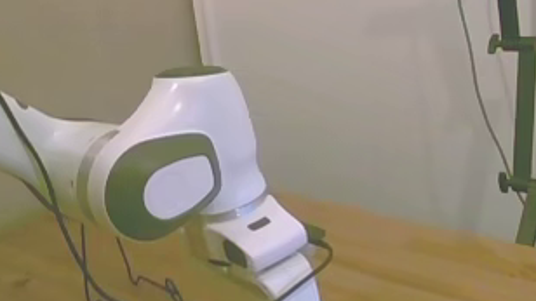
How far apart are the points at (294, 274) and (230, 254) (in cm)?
6.0
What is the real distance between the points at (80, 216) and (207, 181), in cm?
12.0
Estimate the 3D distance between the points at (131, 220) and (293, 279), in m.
0.157
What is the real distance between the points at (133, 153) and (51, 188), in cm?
11.6
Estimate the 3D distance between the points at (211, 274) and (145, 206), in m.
0.191
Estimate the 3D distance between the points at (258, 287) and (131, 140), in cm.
19.0
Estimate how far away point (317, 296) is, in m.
0.614
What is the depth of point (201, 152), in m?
0.578
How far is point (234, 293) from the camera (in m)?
0.677
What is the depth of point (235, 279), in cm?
66.9
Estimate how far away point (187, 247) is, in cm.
74.1
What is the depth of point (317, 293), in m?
0.614
